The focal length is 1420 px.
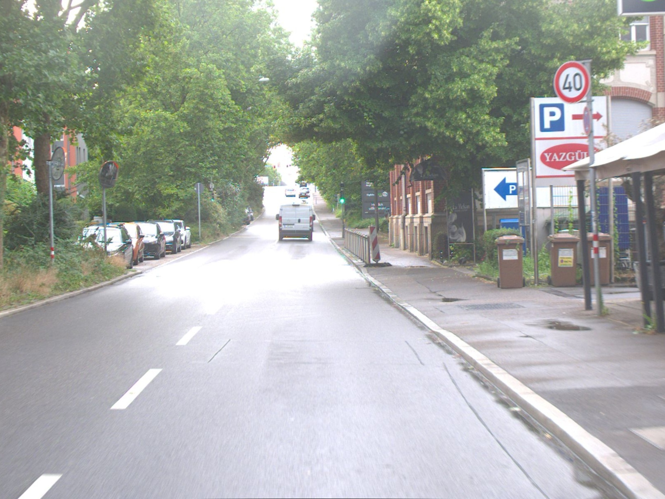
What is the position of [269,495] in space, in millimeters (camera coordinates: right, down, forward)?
(-350, 1344, 7837)

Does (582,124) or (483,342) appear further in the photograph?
(582,124)

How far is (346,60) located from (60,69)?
41.1ft

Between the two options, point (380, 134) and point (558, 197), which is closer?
point (558, 197)

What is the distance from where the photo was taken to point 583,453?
9.28 meters

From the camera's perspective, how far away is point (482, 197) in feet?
135

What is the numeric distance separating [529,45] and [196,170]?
40.8 metres

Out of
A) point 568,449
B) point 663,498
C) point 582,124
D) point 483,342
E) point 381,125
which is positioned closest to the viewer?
point 663,498

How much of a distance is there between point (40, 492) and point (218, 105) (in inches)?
2679

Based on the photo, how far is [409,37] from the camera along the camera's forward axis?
38190 mm

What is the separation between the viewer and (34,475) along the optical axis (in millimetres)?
8352

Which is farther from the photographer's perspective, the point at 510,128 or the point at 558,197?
the point at 510,128

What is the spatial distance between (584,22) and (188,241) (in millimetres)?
27805

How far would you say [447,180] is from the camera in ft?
150

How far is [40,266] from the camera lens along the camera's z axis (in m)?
30.7

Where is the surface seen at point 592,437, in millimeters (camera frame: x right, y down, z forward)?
(1743, 1254, 9587)

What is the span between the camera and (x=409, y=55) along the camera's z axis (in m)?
38.7

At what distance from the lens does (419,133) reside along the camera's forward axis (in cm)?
3952

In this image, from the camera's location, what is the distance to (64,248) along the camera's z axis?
33446 millimetres

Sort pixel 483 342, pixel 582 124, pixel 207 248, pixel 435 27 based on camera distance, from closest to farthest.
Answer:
1. pixel 483 342
2. pixel 582 124
3. pixel 435 27
4. pixel 207 248

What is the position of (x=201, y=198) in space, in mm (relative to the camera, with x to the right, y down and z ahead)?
(-7000, -2667, 75872)

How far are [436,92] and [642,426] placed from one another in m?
29.1

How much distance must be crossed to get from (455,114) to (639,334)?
21393 mm
